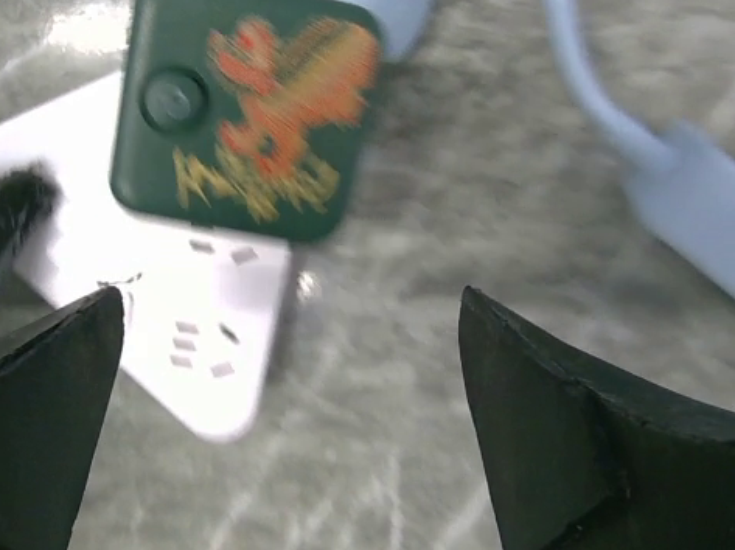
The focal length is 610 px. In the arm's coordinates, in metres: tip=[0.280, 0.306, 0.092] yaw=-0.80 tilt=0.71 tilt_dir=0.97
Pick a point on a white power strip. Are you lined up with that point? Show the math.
White power strip: pixel (205, 291)
Where the gripper would land if lowered vertically: (334, 240)
Gap right in the picture: about -0.037 m
Gap up in the picture: about -0.011 m
Picture right, in the arm's axes = (cos(yaw), sin(yaw)) = (cos(-0.80), sin(-0.80)) = (0.697, -0.717)
Picture up, in the arm's axes = (-sin(yaw), cos(yaw)) = (0.717, 0.697)
Move = gap right * picture right + gap up * picture up = -0.037 * (0.697, -0.717) + (-0.011) * (0.717, 0.697) = (-0.034, 0.019) m
New position = tip + move = (0.280, 0.306) + (-0.034, 0.019) = (0.246, 0.325) m
Distance to move = sqrt((-0.034)^2 + 0.019^2) = 0.039 m
Lined up (within 0.02 m)? 0.039 >= 0.02, so no
